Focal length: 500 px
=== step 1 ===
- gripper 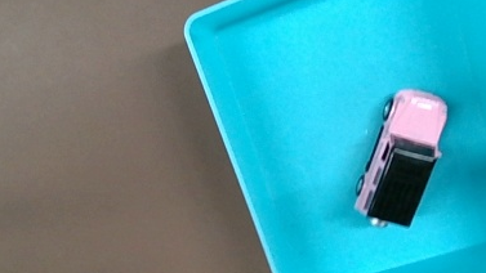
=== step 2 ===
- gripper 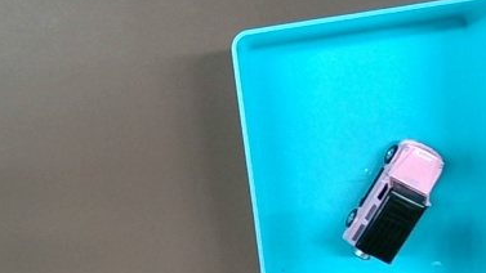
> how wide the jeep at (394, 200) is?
5.8 centimeters.
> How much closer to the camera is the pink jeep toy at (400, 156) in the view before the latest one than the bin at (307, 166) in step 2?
9.9 centimeters.
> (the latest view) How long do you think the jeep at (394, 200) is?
12.9 centimeters.
